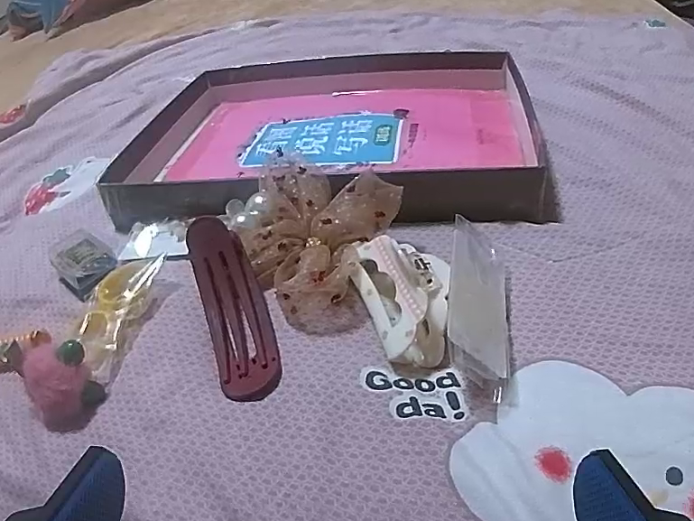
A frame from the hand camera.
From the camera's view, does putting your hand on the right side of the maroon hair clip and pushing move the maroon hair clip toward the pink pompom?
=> yes
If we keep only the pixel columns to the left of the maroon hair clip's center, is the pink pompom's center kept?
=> yes
